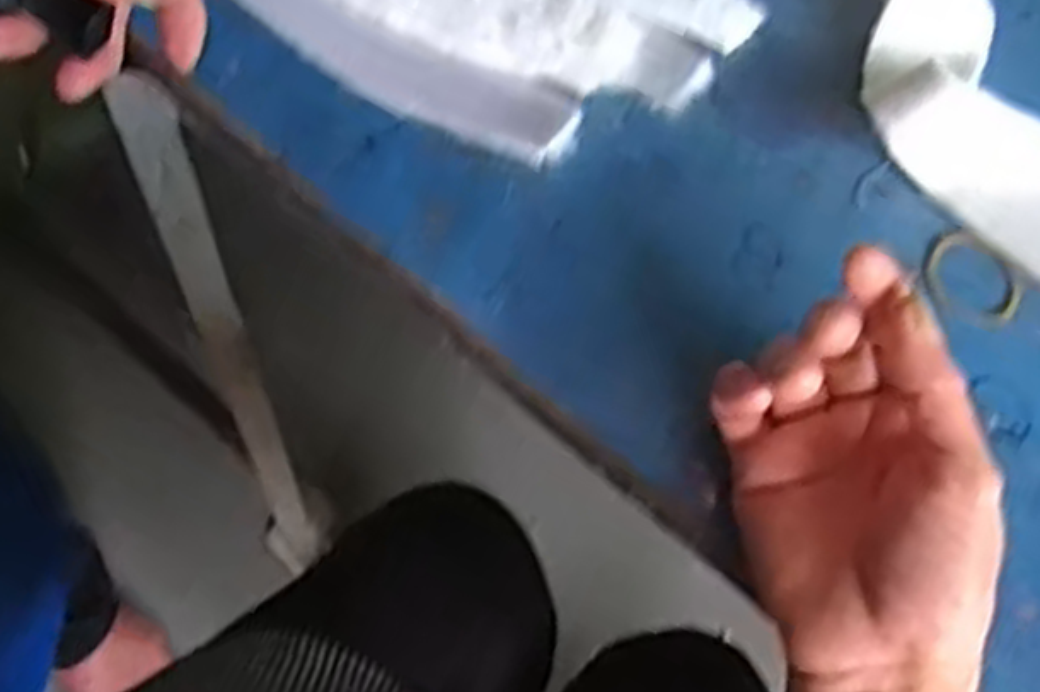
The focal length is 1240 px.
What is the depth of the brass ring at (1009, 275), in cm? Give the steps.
Edge pixels: (926, 250), (1013, 318)
Actual size ≈ 4.0 cm
Size in pixels = √((1013 − 926)² + (318 − 250)²) = 110 px
Depth = focal length × actual size ÷ size in pixels = 1240 × 4.0 ÷ 110 = 45.1 cm
